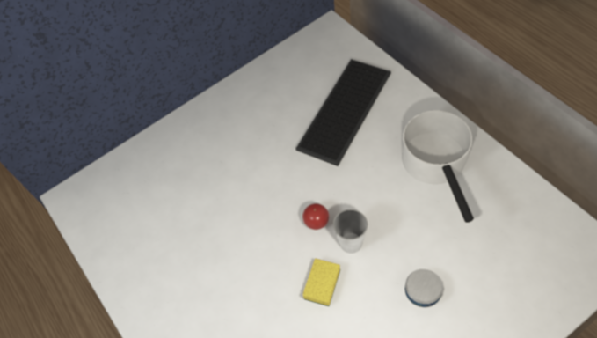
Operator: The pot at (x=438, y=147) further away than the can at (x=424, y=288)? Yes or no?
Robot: Yes
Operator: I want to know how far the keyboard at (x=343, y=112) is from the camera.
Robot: About 1.65 m.
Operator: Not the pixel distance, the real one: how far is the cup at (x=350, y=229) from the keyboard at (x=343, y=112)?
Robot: 0.37 m or so.
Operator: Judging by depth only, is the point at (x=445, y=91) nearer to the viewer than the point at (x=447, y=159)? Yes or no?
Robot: No
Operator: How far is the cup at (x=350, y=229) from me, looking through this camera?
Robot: The depth is 1.45 m.
